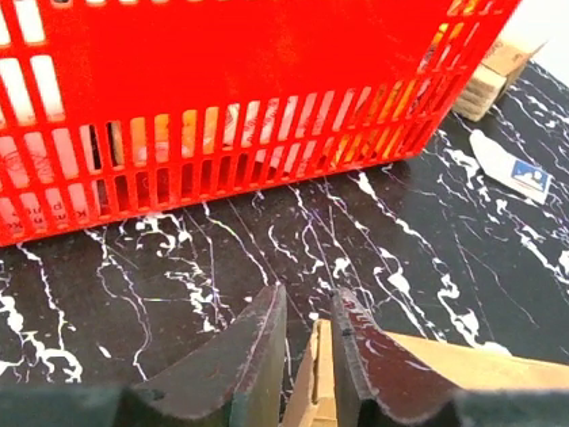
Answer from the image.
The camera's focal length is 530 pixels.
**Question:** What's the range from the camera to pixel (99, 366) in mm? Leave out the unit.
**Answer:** 332

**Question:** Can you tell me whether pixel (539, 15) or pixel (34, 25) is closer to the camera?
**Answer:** pixel (34, 25)

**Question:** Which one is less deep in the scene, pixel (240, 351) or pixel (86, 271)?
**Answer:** pixel (240, 351)

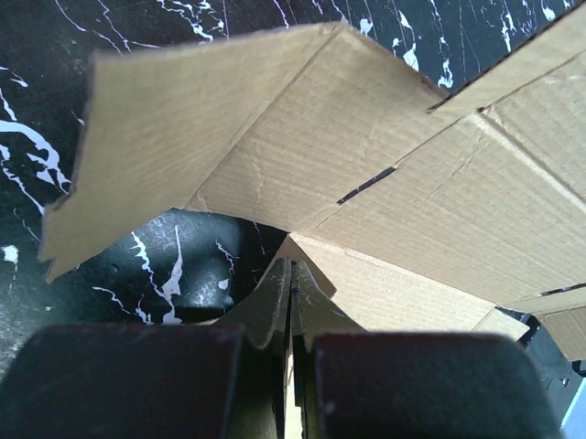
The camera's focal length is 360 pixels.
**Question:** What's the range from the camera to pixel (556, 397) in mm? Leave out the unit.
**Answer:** 383

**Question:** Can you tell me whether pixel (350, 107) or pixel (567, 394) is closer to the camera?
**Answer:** pixel (350, 107)

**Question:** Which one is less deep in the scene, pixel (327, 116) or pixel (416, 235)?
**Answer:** pixel (327, 116)

